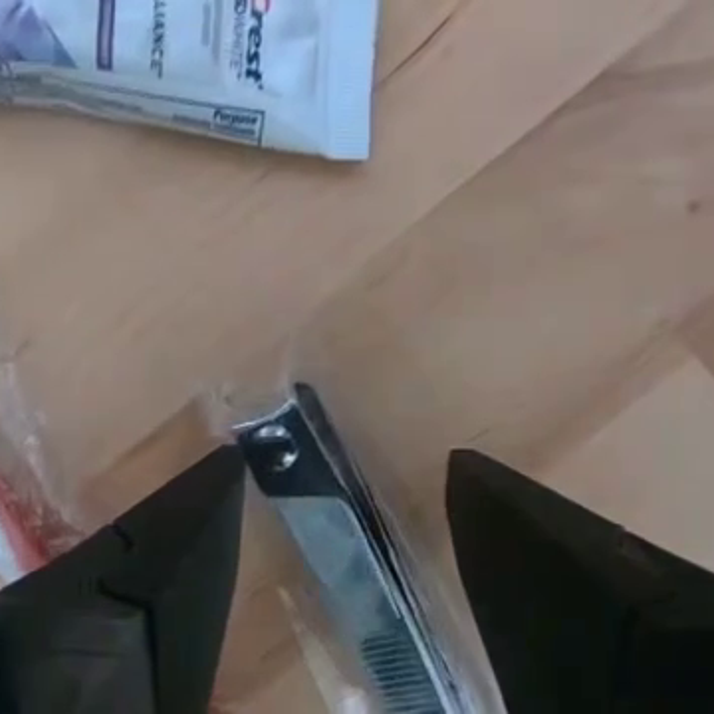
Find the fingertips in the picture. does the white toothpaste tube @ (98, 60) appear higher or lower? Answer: higher
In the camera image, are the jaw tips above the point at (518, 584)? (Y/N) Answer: Y
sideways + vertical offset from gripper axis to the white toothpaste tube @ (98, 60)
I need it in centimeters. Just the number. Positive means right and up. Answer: -4.5, 6.5
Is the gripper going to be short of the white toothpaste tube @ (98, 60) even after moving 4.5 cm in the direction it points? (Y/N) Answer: N
